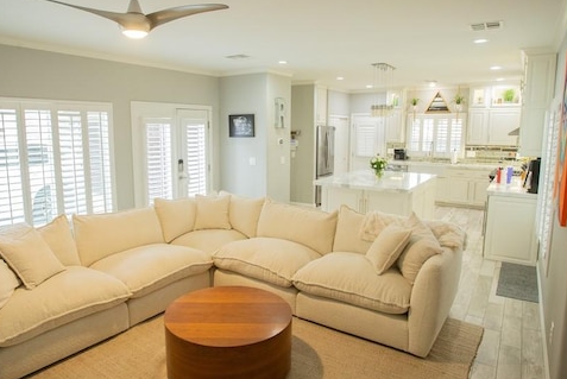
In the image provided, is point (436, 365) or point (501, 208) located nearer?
point (436, 365)

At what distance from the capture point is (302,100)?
793 cm

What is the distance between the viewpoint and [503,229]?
5.05m

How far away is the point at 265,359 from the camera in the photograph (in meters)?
2.35

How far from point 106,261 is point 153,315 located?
2.08ft

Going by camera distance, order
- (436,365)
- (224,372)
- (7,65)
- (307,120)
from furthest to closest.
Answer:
(307,120) > (7,65) > (436,365) > (224,372)

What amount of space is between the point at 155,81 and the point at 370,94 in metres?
5.76

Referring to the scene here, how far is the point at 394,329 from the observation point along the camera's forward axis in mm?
2942

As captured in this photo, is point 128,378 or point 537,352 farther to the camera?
point 537,352

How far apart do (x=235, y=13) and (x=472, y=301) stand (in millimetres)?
3497

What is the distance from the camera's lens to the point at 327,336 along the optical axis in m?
3.11

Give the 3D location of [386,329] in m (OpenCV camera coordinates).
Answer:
(0.76, 1.04, 2.97)

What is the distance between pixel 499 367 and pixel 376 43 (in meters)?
3.32

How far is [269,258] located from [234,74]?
4.08 metres

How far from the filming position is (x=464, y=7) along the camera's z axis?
3.17 m

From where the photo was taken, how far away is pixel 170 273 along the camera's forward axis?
334 centimetres

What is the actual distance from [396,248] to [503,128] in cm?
643

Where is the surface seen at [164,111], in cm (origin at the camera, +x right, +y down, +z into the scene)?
(-183, -120, 581)

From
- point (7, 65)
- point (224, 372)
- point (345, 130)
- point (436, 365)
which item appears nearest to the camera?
point (224, 372)

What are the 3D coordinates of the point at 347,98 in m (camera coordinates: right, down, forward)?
(1.59, -2.30, 9.79)

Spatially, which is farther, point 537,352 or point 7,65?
point 7,65

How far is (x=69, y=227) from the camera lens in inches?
130

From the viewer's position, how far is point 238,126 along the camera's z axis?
6.65m
